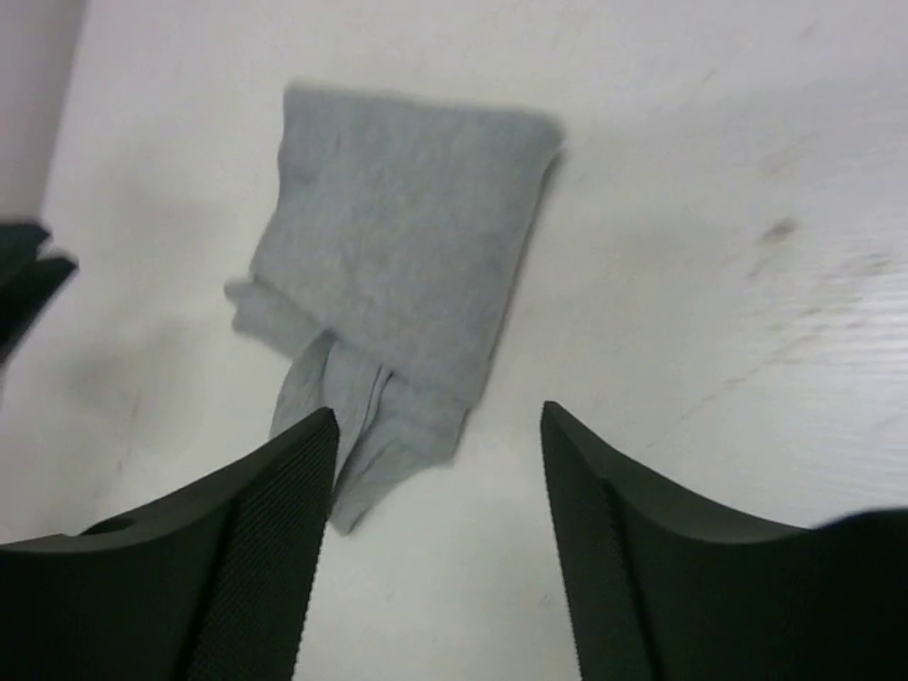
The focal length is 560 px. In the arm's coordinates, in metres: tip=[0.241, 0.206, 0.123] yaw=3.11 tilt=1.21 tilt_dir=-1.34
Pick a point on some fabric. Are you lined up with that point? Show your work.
Fabric: at (386, 258)
Where the gripper would land, going straight down: (586, 443)
Gap right in the picture ≈ -0.101 m
Gap up in the picture ≈ 0.105 m
Picture right, in the arm's axes = (cos(yaw), sin(yaw)) = (cos(3.11), sin(3.11)) = (-1.000, 0.032)
Picture up, in the arm's axes = (-sin(yaw), cos(yaw)) = (-0.032, -1.000)
Move = gap right × picture right + gap up × picture up = -0.101 × (-1.000, 0.032) + 0.105 × (-0.032, -1.000) = (0.098, -0.108) m
Target = tip + move = (0.241, 0.206) + (0.098, -0.108) = (0.339, 0.098) m
Length of the move = √(0.098² + (-0.108)²) = 0.146 m
Lined up (within 0.02 m)? 0.146 ≥ 0.02, so no
